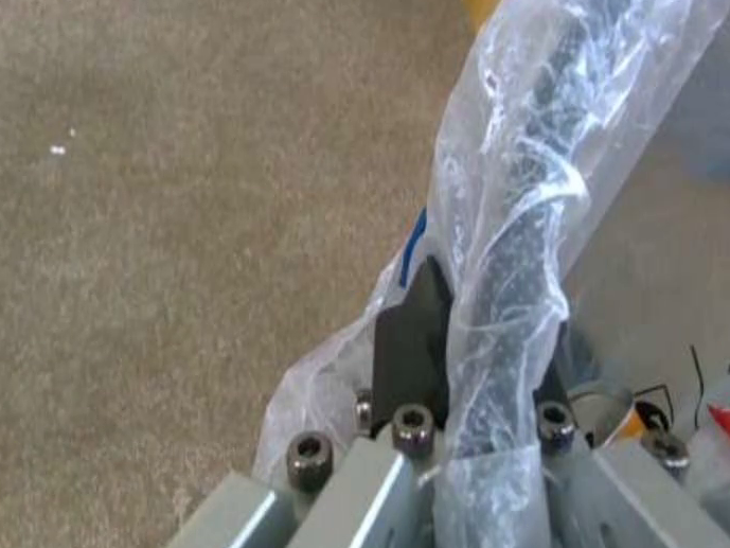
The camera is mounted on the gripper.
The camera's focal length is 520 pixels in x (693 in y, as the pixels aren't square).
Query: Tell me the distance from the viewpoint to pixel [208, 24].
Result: It's 62.9 cm away.
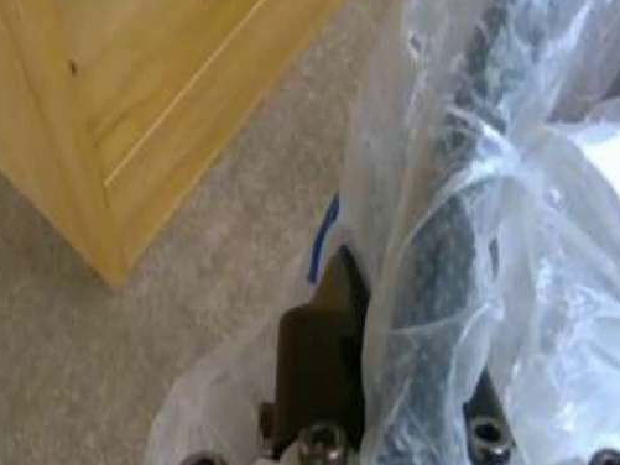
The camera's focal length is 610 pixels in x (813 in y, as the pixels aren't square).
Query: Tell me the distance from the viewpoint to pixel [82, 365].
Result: It's 45.5 cm away.
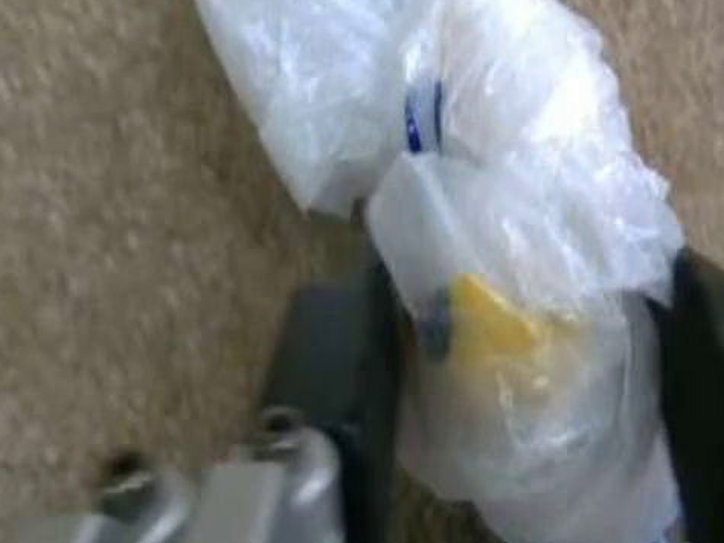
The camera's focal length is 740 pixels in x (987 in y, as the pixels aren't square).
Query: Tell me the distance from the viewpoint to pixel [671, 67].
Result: It's 17.4 cm away.
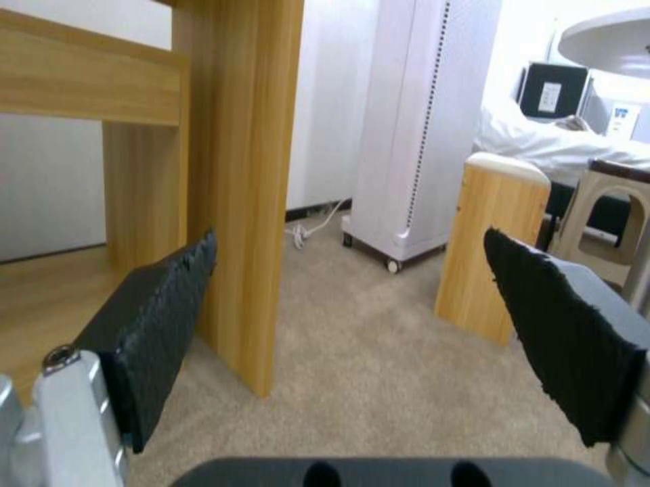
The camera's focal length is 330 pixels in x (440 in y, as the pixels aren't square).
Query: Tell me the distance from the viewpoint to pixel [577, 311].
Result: It's 8.3 cm away.
